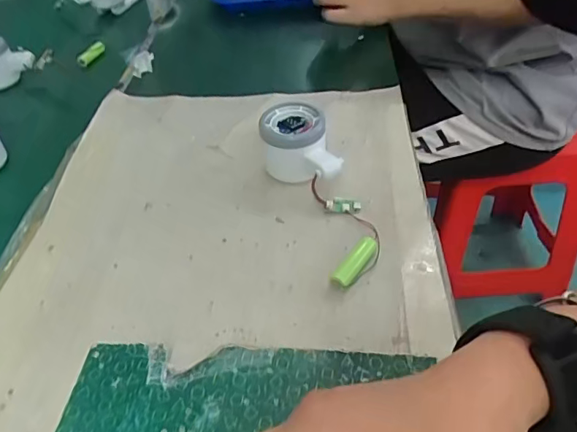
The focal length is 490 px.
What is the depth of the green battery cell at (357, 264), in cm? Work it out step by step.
Opposite edges: (375, 239), (338, 284)
Actual size ~ 4.4 cm
Size in the image = sqrt((375 - 338)**2 + (284 - 239)**2) = 58 px
Depth = focal length * actual size / size in the image = 490 * 4.4 / 58 = 37.2 cm
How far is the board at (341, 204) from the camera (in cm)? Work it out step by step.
Opposite edges: (325, 204), (361, 208)
Actual size ~ 3.1 cm
Size in the image = sqrt((361 - 325)**2 + (208 - 204)**2) = 36 px
Depth = focal length * actual size / size in the image = 490 * 3.1 / 36 = 42.2 cm
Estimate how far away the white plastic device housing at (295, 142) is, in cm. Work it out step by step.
Opposite edges: (264, 159), (343, 160)
Actual size ~ 7.1 cm
Size in the image = sqrt((343 - 264)**2 + (160 - 159)**2) = 79 px
Depth = focal length * actual size / size in the image = 490 * 7.1 / 79 = 44.0 cm
